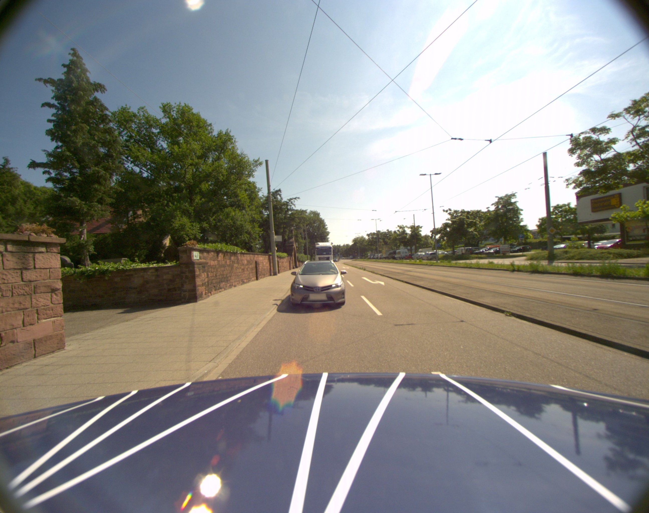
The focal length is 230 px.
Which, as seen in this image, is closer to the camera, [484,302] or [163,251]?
[484,302]

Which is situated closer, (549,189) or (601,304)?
(601,304)

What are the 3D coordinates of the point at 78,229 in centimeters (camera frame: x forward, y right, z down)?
(991, -1076, -129)

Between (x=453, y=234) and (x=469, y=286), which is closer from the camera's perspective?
(x=469, y=286)

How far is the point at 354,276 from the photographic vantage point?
1865 centimetres

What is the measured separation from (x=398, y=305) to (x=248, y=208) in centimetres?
3065

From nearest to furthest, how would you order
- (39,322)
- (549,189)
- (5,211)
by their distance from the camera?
(39,322)
(5,211)
(549,189)

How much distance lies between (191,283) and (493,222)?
143ft

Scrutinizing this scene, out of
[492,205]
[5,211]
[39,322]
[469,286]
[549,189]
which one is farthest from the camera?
[492,205]

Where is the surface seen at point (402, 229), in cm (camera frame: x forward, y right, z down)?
(6241, 2108, -822)

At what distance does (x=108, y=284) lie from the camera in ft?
28.4

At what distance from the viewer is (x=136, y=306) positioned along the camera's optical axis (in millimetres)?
8698

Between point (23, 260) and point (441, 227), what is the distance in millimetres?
47623

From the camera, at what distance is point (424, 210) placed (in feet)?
70.5

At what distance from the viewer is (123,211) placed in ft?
78.8

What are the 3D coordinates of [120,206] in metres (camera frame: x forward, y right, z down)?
(22.60, -20.40, -5.18)

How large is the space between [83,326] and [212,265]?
4.49m

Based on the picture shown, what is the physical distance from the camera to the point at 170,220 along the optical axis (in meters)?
18.9

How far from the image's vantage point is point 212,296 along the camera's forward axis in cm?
996

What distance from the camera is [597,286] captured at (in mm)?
8464

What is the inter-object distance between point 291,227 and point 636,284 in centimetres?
3024

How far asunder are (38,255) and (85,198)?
28.3ft

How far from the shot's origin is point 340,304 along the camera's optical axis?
284 inches
